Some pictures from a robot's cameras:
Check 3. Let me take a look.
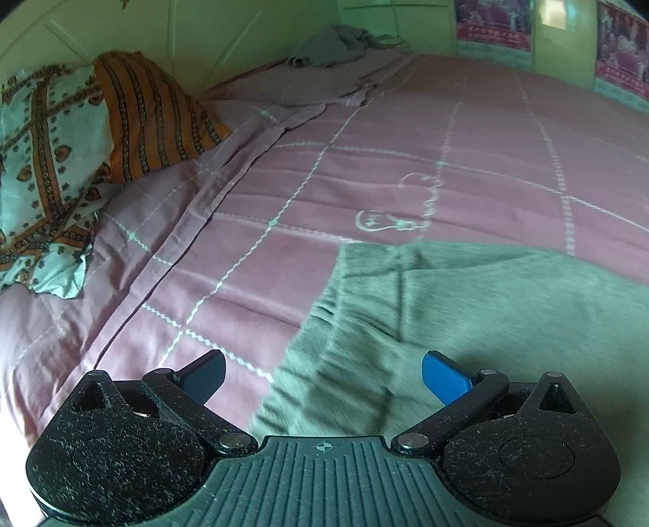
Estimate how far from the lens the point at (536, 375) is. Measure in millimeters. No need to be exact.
About 128 mm.

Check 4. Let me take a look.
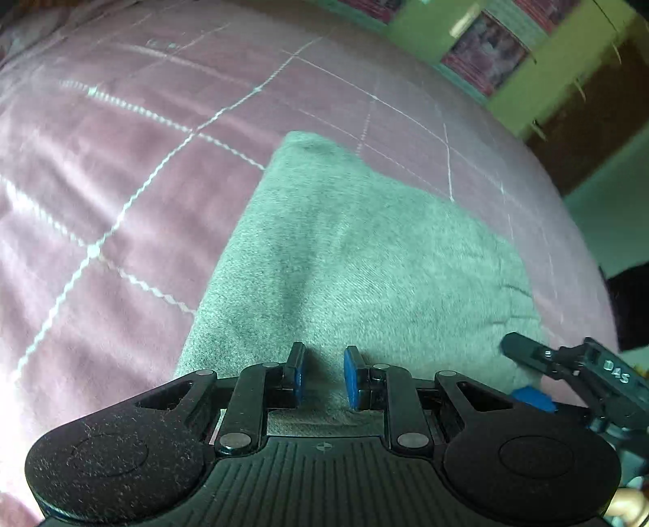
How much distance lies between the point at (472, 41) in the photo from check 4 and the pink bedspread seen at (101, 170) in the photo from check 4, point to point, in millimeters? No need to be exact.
About 1935 mm.

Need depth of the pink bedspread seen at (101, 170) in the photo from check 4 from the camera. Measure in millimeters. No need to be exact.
About 176 mm.

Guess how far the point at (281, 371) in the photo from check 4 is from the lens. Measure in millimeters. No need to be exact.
About 104 mm.

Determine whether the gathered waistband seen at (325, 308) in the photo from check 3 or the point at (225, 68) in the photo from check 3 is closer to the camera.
The gathered waistband seen at (325, 308) in the photo from check 3.

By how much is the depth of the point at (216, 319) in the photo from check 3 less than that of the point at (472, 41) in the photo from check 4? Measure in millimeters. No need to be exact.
976 mm.

